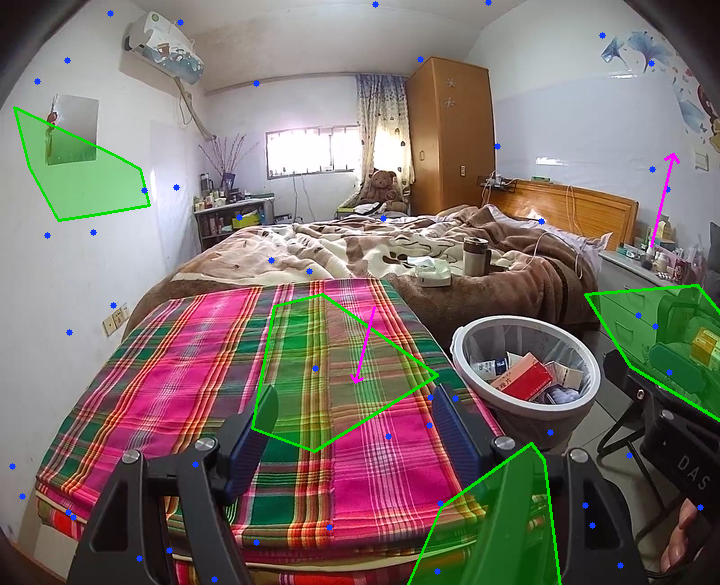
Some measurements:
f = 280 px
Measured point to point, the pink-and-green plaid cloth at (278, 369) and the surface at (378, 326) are 6.8 inches apart.
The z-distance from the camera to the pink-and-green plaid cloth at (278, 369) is 13.9 inches.
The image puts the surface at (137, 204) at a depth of 49.8 inches.
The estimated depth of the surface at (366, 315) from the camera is 18.6 inches.
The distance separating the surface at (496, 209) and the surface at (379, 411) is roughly 77.3 inches.
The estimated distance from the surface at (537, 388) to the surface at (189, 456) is 15.6 inches.
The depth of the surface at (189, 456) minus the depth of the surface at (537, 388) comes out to -10.0 inches.
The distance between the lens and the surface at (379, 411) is 11.0 inches.
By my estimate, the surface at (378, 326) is 17.4 inches from the camera.
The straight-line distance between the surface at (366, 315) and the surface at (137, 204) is 70.7 inches.
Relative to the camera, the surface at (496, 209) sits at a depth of 68.2 inches.
